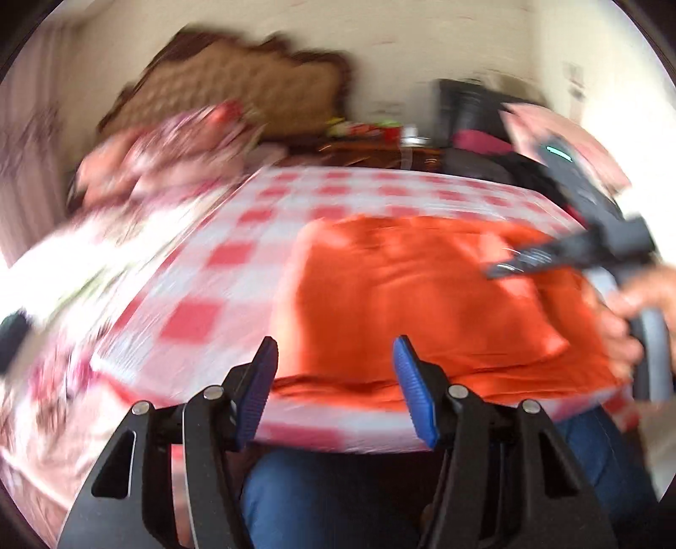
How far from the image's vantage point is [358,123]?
1.239m

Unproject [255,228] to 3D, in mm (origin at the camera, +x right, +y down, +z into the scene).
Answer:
(-113, -68, 344)

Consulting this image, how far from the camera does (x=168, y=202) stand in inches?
33.78

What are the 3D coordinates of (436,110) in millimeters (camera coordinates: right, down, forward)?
(558, -941, 1166)

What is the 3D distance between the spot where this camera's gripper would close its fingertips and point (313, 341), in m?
0.051

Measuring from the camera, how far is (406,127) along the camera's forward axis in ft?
3.751

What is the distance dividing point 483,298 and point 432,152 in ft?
3.519

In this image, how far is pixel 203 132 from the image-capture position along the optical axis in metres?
0.825

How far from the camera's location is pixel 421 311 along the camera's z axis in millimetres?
199

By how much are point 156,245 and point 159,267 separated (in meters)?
0.399

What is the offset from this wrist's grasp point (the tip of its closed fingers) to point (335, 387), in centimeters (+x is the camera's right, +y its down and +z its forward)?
(-0.1, 3.4, 2.1)

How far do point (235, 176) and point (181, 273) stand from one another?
0.906 m

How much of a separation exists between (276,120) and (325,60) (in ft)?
1.485

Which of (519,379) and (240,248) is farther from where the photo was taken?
(240,248)

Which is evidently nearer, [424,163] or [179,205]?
[179,205]

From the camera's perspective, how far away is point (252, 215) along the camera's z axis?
38.4 cm

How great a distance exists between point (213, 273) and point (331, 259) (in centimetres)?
13.3

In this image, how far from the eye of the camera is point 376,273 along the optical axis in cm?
24.0

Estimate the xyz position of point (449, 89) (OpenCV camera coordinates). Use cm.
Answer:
(59.0, -99.0, 100.6)

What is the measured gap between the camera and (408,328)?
18.8cm

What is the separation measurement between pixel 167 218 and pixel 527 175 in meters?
1.296

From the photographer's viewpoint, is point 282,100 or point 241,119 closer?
point 241,119

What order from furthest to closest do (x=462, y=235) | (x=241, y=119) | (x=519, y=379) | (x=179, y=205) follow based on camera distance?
(x=241, y=119) > (x=179, y=205) > (x=462, y=235) > (x=519, y=379)

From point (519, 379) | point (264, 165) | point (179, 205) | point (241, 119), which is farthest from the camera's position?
point (264, 165)

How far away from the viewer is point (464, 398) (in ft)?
0.218

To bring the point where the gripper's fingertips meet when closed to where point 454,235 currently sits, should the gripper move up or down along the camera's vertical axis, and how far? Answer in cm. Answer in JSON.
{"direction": "up", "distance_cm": 8.6}

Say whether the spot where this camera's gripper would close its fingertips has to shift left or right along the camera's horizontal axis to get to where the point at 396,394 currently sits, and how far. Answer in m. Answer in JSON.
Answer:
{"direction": "right", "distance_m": 0.037}
